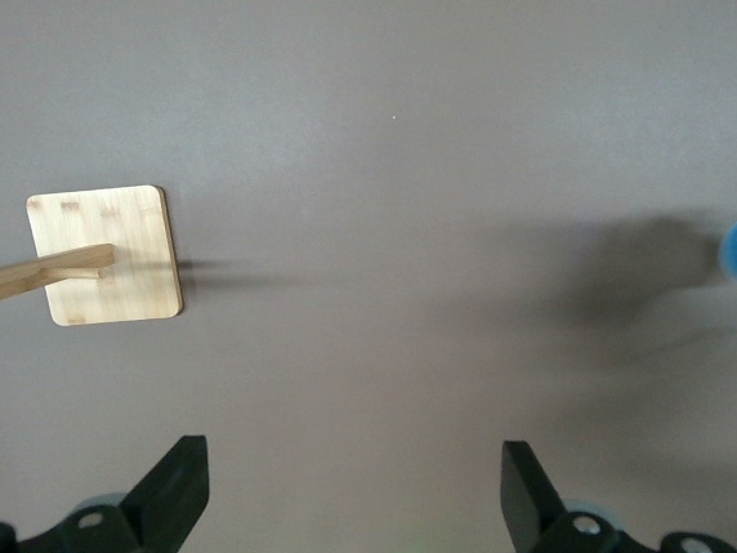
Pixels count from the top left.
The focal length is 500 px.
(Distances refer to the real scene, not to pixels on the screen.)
(1) What's the length of the vector from the point at (590, 56) to the point at (637, 80)?
Solution: ~6.1 cm
(2) What's the length of the vector from the point at (335, 264) to the point at (704, 431)?
Solution: ~52.6 cm
(3) What's the length of the vector from the point at (307, 324) to the point at (522, 548)?
Solution: ~50.5 cm
(4) Does the point at (522, 548) or the point at (335, 264) sit farther from the camera?
Solution: the point at (335, 264)
(5) what depth is the point at (637, 80) at
Solution: ~55.4 cm
(6) From this vantage point, how far off is the point at (590, 56)?
Solution: ~55.1 cm
(7) please estimate depth for the point at (704, 431)
Solution: ~63.1 cm
(8) So how far away from us is the point at (307, 324) in this picture?
Solution: ~62.3 cm
